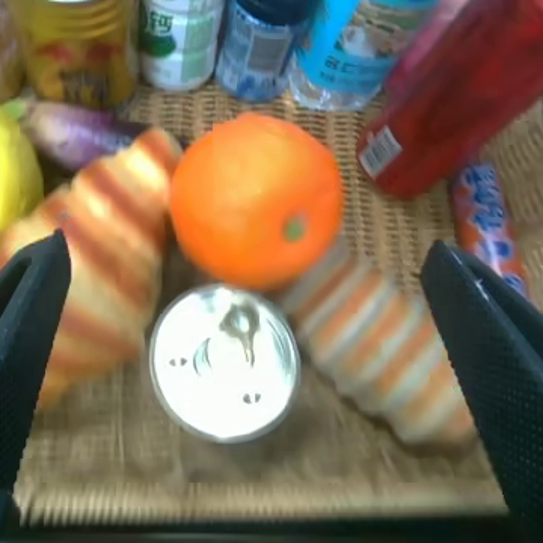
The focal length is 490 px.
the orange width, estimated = 7 centimetres
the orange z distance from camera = 19 centimetres
